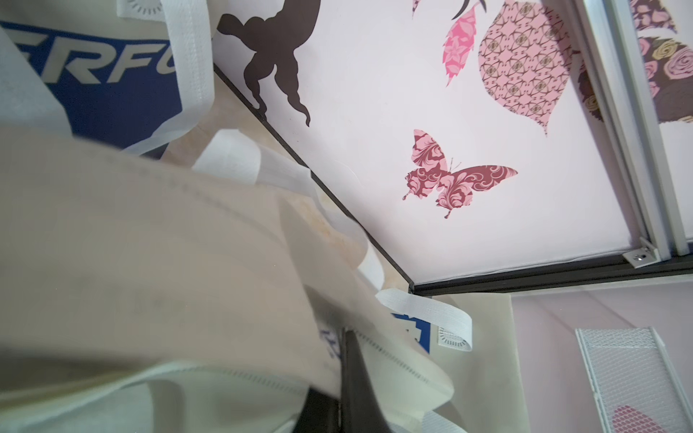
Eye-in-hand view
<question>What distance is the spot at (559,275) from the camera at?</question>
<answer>roughly 455 millimetres</answer>
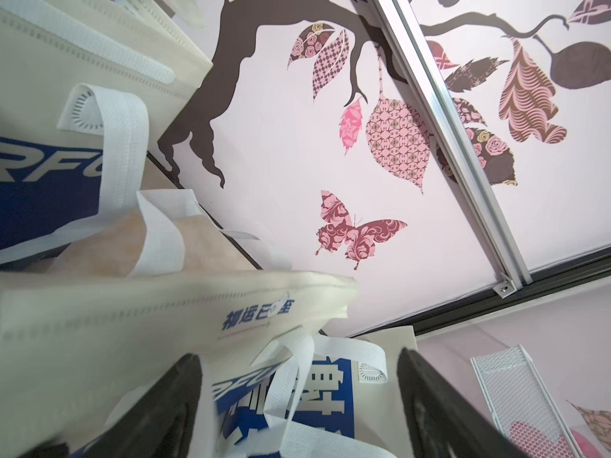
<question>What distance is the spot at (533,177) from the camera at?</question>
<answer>roughly 425 millimetres</answer>
